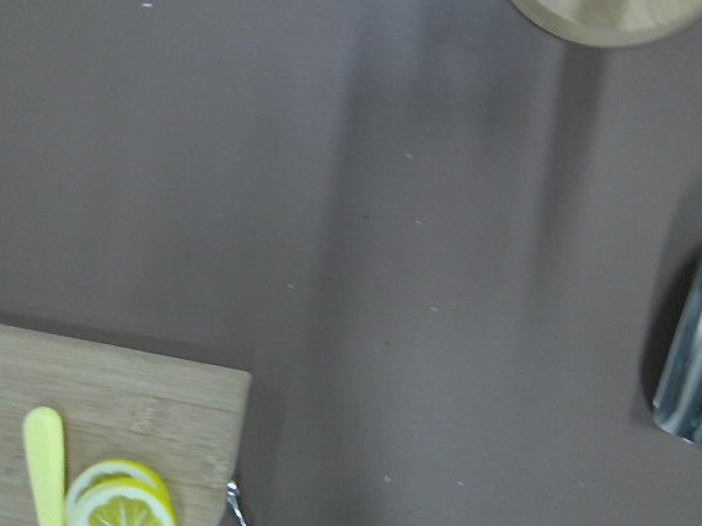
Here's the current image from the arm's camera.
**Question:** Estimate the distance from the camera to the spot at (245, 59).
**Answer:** 339 millimetres.

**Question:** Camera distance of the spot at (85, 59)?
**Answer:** 342 millimetres.

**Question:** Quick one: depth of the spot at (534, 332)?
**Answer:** 334 millimetres.

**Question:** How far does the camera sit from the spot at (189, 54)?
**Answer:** 340 millimetres.

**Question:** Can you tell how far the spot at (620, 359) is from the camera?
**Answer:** 332 millimetres.

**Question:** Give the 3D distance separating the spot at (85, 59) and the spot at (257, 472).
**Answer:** 269 millimetres.

